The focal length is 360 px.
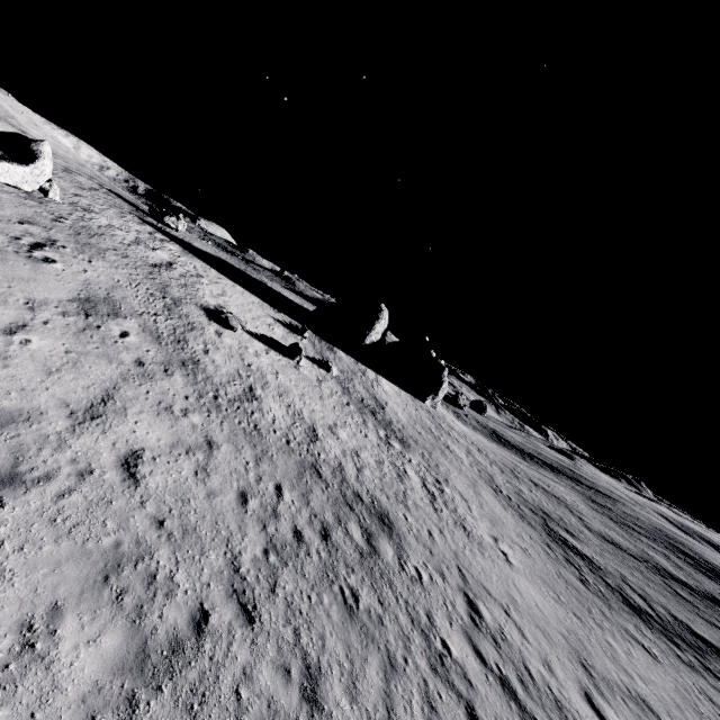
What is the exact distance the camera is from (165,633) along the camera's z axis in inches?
253

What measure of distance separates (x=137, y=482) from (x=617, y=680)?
19418 mm

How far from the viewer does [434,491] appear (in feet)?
73.2

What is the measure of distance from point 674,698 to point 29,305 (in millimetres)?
29605

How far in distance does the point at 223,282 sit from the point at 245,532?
24692mm

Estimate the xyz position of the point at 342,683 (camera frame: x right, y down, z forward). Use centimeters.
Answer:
(-37, 686, 763)

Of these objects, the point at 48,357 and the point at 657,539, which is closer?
the point at 48,357

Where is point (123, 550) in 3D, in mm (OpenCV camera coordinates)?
(-4728, 3807, 7188)

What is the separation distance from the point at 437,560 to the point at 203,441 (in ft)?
34.4

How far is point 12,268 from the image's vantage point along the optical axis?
1260 centimetres

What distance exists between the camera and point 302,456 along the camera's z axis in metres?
15.4

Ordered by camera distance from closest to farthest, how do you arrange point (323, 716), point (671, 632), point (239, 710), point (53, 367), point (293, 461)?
point (239, 710)
point (323, 716)
point (53, 367)
point (293, 461)
point (671, 632)

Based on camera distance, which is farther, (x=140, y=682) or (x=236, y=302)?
(x=236, y=302)

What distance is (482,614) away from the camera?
1325 cm

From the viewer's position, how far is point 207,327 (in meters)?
20.2

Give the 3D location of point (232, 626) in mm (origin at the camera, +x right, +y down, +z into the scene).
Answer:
(-2578, 5373, 7270)

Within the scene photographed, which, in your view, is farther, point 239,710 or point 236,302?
point 236,302

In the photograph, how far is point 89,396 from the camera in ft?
33.2

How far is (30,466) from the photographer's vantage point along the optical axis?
24.4 feet

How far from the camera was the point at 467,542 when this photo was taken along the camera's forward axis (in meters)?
18.3

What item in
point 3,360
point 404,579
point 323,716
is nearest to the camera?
point 323,716

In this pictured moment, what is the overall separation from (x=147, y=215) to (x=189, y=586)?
115 feet

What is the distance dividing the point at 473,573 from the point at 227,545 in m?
11.7
